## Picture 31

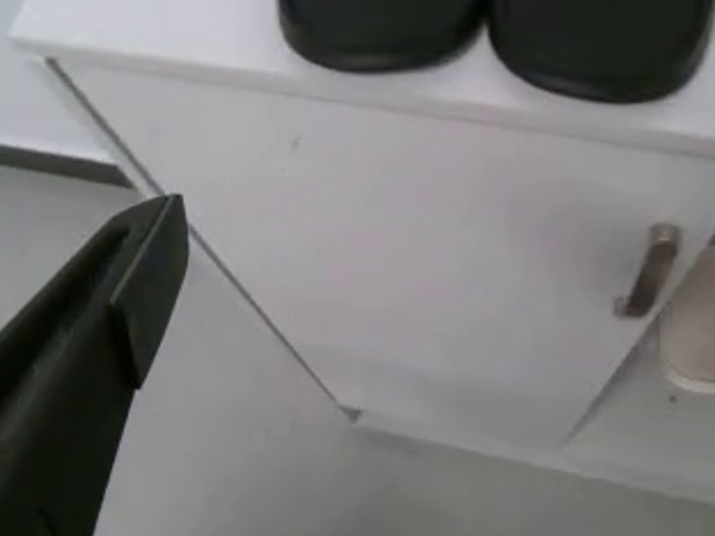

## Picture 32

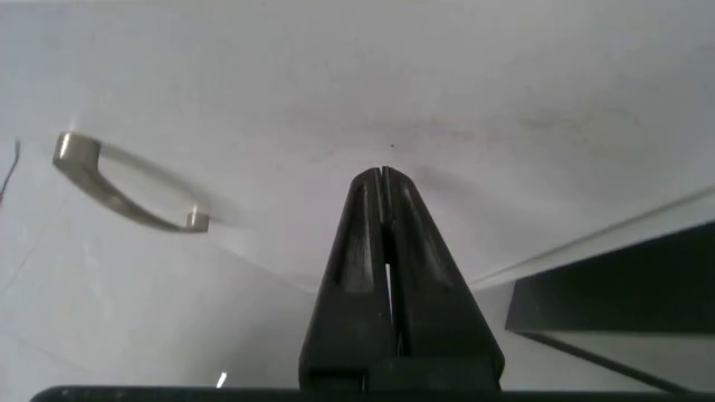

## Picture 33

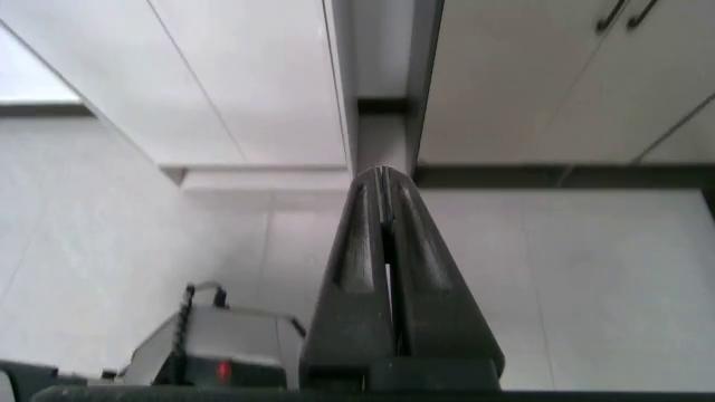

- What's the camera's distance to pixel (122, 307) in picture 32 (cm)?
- Roughly 87.2 cm
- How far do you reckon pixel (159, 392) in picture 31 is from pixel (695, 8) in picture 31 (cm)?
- Roughly 97.0 cm
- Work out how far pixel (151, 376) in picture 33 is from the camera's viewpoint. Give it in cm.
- Roughly 95.0 cm
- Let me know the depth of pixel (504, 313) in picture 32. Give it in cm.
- Roughly 91.5 cm
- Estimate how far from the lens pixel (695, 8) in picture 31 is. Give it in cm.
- Roughly 29.0 cm
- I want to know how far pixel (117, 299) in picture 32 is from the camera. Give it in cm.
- Roughly 87.4 cm
